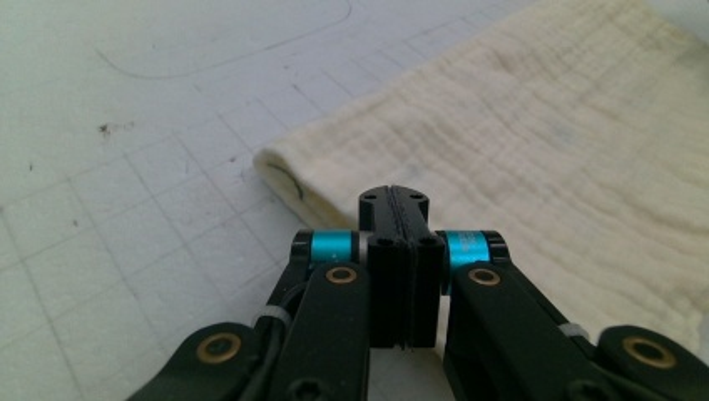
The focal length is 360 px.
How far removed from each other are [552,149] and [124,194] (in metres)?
0.185

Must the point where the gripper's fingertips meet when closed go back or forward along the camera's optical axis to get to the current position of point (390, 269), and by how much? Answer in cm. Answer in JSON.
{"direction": "back", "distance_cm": 3.5}

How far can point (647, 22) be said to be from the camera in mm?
271

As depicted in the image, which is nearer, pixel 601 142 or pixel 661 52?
pixel 601 142

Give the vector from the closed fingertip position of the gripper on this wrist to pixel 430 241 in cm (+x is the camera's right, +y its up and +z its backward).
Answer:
(0.7, -0.1, 3.4)

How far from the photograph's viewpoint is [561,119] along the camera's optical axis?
0.191 m

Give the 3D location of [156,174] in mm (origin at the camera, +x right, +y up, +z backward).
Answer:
(-74, 10, -135)

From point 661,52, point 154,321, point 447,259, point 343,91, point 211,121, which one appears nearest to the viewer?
point 447,259

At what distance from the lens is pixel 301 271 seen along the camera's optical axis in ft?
0.264

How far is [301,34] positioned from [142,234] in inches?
5.51

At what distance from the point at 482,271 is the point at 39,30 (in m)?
0.225

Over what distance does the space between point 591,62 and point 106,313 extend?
0.283 meters

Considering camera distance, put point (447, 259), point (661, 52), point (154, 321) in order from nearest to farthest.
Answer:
point (447, 259) → point (154, 321) → point (661, 52)

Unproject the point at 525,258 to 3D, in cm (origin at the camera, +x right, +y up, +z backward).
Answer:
(6.4, -2.2, -13.6)

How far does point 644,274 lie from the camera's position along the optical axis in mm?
140

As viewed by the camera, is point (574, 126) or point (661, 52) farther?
point (661, 52)

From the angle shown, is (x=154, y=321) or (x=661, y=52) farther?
(x=661, y=52)

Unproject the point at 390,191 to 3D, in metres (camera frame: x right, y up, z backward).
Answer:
(0.010, 0.003, -0.106)

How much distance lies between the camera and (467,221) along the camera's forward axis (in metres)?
0.132

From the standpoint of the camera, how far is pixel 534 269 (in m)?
0.134

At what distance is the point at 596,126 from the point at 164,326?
0.711ft

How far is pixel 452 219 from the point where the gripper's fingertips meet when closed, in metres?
0.031

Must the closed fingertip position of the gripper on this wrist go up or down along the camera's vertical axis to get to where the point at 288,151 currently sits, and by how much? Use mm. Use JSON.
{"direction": "up", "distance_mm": 26}

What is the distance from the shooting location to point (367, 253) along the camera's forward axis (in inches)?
3.18

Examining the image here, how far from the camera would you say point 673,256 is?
14.7 cm

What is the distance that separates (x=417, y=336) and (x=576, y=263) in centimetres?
9.2

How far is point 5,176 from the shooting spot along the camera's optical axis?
12.6 cm
